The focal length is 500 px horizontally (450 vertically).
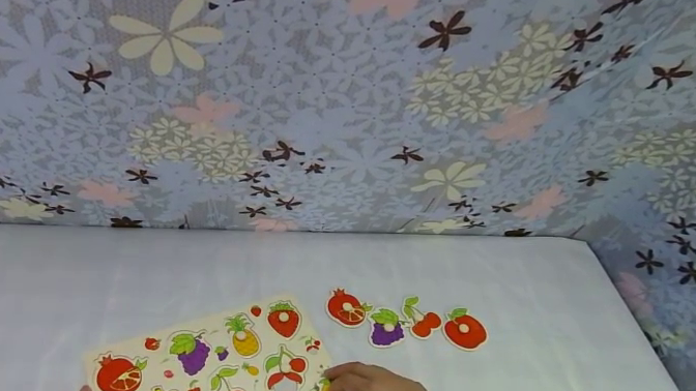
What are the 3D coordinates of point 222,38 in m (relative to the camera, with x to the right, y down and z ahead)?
(-0.106, -0.149, 0.415)

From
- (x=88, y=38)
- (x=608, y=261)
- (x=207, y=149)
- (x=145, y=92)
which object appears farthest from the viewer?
(x=608, y=261)

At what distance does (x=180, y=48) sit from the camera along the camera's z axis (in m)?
0.42

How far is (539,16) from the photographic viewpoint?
485mm

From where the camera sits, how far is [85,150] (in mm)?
543

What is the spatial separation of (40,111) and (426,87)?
1.296ft

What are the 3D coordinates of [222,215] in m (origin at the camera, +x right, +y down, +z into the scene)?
(-0.188, 0.033, 0.732)

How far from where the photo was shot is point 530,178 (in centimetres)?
72.9

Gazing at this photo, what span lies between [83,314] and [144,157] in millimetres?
268

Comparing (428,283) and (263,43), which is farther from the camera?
(428,283)

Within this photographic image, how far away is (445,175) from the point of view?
682 mm

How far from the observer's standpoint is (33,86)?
1.449 ft

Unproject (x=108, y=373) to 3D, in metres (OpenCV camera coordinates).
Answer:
(-0.295, 0.246, 0.578)

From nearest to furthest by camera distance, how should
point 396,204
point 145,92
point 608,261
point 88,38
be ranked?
point 88,38 → point 145,92 → point 396,204 → point 608,261

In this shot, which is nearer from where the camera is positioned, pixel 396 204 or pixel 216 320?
pixel 216 320

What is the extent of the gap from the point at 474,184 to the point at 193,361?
45.2 centimetres

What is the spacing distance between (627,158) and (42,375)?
81.9 cm

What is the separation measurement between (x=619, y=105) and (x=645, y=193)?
18.5cm

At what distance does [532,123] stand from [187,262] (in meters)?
0.51

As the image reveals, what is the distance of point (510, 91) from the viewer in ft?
1.84

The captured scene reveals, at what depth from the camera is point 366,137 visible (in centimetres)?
57.1

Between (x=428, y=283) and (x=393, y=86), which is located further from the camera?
(x=428, y=283)

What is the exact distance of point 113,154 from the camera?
0.55 meters
